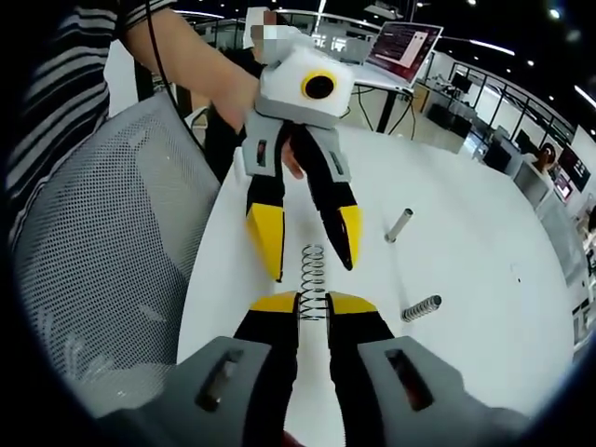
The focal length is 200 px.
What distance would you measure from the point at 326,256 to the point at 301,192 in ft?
0.388

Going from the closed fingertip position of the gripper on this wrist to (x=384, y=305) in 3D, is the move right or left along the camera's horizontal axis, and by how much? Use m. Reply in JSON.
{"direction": "right", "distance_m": 0.085}

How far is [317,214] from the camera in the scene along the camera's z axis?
0.281 meters

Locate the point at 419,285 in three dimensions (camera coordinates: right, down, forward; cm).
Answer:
(14.9, 9.3, 21.5)

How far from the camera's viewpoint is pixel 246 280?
7.87 inches

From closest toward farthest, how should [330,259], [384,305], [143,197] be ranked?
1. [143,197]
2. [384,305]
3. [330,259]

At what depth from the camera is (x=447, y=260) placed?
9.77 inches

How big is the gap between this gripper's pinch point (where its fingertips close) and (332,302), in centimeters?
3.0

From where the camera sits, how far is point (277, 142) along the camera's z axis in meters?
0.151

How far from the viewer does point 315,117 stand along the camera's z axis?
155mm

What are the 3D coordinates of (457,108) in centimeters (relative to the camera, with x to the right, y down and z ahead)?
(349.5, -243.9, 302.8)

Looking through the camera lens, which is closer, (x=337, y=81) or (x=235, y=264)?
(x=337, y=81)

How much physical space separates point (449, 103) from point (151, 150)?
16.951 ft

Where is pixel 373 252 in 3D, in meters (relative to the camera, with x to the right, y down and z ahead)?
(0.089, 0.050, 0.245)

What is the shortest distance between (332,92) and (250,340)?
0.538ft

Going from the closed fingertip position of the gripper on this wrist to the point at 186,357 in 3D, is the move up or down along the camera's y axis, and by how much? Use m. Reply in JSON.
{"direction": "down", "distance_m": 0.077}

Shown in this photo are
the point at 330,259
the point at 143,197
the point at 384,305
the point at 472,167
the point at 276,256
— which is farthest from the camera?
the point at 472,167

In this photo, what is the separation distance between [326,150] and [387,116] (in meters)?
0.765

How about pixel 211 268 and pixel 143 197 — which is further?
pixel 211 268

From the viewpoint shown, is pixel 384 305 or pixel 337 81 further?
pixel 384 305

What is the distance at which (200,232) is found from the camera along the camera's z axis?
24.4 cm

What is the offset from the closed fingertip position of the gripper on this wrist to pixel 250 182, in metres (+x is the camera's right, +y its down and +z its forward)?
(-0.043, -0.085, 0.010)

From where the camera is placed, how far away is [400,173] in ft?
1.314

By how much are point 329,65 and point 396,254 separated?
0.776 feet

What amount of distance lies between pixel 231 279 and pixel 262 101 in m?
0.178

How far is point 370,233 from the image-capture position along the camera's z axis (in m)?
0.268

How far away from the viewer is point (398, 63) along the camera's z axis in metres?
0.450
